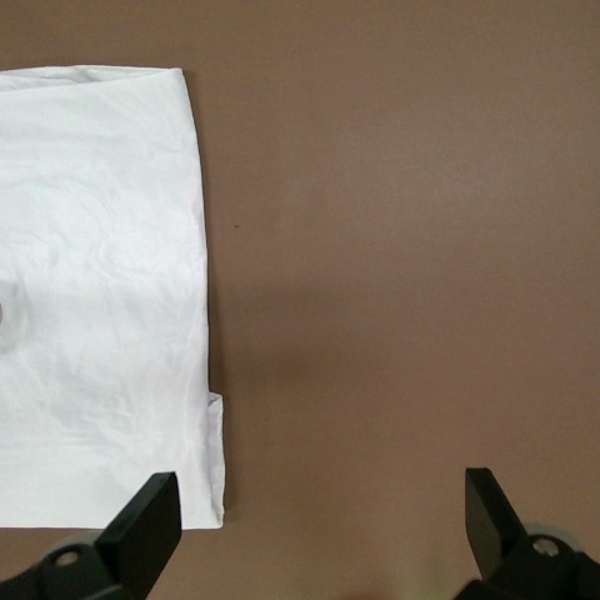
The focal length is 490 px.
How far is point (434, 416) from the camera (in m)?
0.648
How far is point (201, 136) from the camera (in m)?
0.600
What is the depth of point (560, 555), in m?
0.100
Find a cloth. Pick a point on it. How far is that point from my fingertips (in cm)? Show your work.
Where the fingertips would meet: at (323, 478), depth ≈ 16.4 cm
Cloth: at (79, 288), depth ≈ 62.0 cm
Ahead = object depth − fingertip depth = 62.0 − 16.4 = 45.6 cm
Right of the fingertips ≈ -34.6 cm
Down from the fingertips ≈ -7.8 cm
Straight-line distance = √(ahead² + right² + down²) = √(45.6² + (-34.6)² + (-7.8)²) = 57.8 cm
